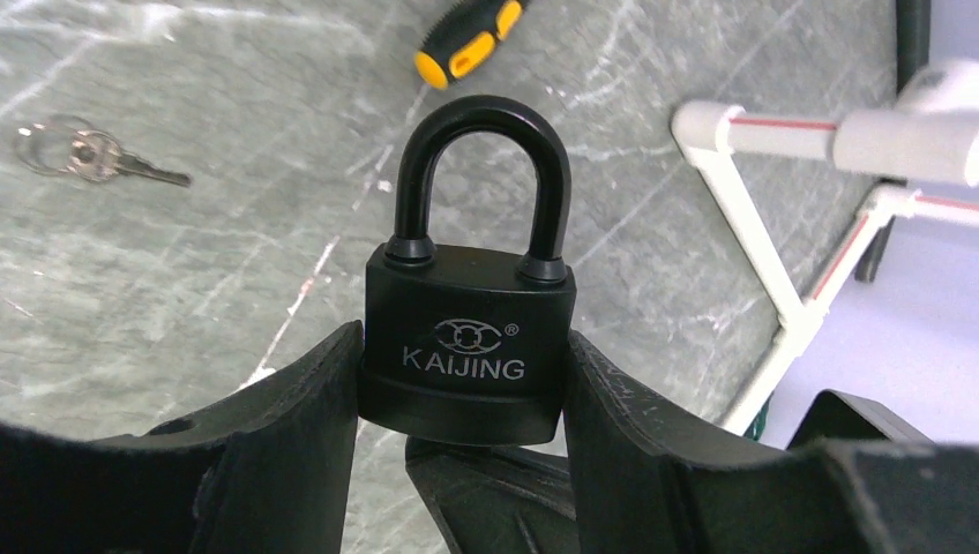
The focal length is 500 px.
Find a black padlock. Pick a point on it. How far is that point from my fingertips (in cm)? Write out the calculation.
Where the fingertips would meet: pixel (467, 338), depth: about 14.9 cm
Black padlock: pixel (470, 306), depth: about 11.7 cm
Forward = object depth - fingertip depth = 11.7 - 14.9 = -3.2 cm
Right of the fingertips: about 0.2 cm
Down from the fingertips: about -1.1 cm
Straight-line distance = sqrt(forward^2 + right^2 + down^2) = sqrt((-3.2)^2 + 0.2^2 + (-1.1)^2) = 3.4 cm
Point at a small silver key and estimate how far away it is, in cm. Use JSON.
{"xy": [99, 161], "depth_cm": 20.4}
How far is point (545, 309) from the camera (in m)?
0.120
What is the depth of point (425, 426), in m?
0.078
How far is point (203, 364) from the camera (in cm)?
25.5
